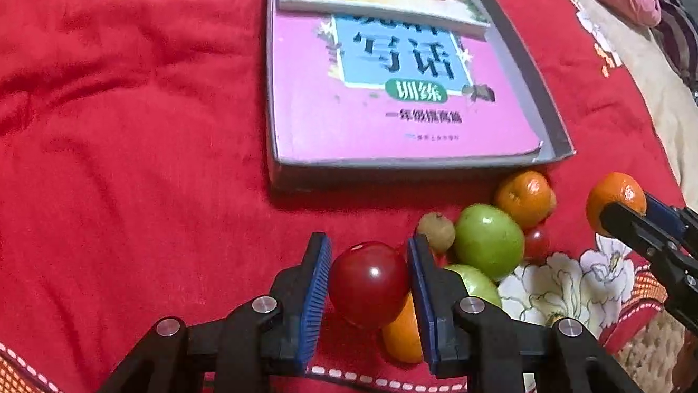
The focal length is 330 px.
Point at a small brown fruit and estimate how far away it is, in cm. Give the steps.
Pixel: (437, 232)
Edge pixels: (422, 216), (451, 245)
Apparent size = √((451 - 422)² + (245 - 216)²) = 41 px
True size ≈ 2.4 cm
Depth = focal length · true size / apparent size = 330 · 2.4 / 41 = 19.3 cm
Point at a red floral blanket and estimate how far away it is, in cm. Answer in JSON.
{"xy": [115, 93], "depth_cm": 16.5}
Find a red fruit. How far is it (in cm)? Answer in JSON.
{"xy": [370, 283], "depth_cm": 10.8}
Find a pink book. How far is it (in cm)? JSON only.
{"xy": [390, 104], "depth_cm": 22.0}
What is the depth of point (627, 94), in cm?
36.5
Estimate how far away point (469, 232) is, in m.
0.18
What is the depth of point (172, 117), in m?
0.17
